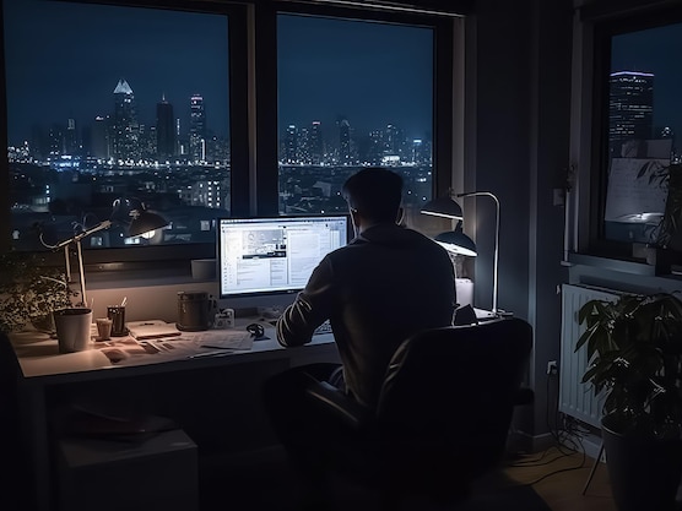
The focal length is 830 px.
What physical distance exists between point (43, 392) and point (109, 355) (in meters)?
0.26

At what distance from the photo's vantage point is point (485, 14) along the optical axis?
385 centimetres

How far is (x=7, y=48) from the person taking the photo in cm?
319

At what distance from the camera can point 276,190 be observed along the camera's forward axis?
370 centimetres

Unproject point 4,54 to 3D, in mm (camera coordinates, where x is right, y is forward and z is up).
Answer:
(-1288, 3168, 769)

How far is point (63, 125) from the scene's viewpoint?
3371 mm

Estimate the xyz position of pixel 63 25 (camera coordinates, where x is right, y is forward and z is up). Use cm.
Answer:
(-111, 332, 93)

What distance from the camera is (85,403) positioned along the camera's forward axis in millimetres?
3189

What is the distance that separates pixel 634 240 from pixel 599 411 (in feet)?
2.67

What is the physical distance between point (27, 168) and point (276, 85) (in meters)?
1.10

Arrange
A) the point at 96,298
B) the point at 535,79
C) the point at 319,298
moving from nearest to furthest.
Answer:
the point at 319,298
the point at 96,298
the point at 535,79

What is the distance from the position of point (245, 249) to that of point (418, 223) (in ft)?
3.62

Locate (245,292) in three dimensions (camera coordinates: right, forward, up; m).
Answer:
(-0.38, 3.30, -0.15)

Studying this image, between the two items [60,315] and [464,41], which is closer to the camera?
[60,315]

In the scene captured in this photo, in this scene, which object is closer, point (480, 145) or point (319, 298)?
point (319, 298)

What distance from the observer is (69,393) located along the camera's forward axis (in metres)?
3.24

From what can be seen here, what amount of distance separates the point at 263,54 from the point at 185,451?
5.96 ft

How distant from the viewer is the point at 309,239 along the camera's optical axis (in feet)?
11.2

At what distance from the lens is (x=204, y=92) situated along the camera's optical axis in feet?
11.9

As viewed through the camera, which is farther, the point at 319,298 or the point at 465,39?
the point at 465,39

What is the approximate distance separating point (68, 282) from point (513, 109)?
85.7 inches

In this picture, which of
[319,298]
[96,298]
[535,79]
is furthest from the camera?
[535,79]

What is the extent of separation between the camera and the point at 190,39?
3573mm
